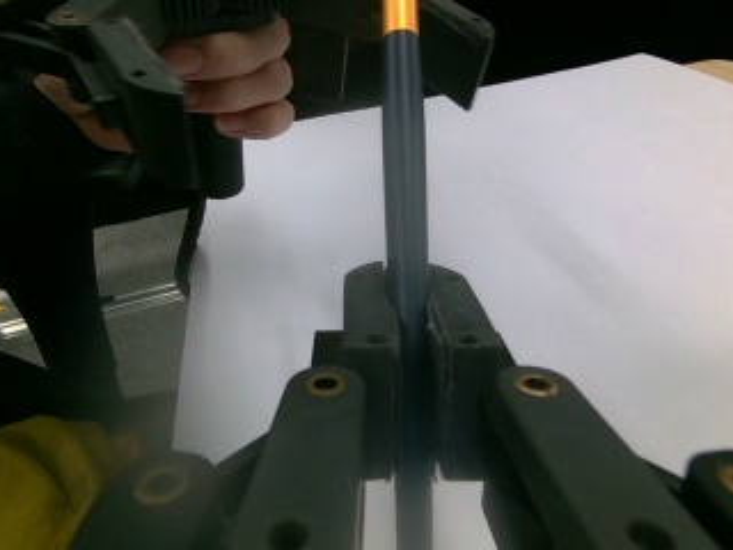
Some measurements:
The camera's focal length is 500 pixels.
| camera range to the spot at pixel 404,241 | 0.088 m |
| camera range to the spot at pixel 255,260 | 0.345 m |
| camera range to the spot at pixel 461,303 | 0.087 m |
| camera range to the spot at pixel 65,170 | 0.286 m |
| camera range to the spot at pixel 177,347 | 1.289 m |
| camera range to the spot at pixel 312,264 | 0.334 m |
